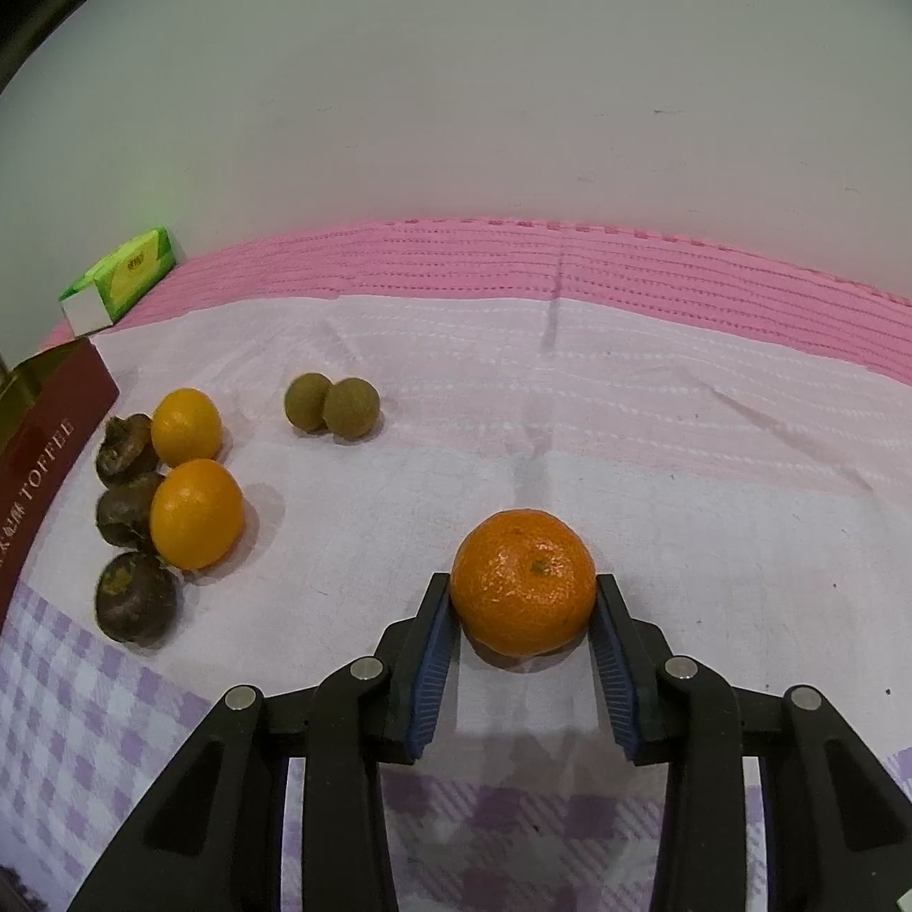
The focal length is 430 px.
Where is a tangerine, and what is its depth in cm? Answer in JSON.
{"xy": [522, 574], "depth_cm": 10.1}
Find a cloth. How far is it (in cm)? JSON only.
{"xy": [799, 483], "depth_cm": 16.0}
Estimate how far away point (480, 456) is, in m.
0.166
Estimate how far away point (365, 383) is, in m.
0.166
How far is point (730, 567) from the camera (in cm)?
13.6
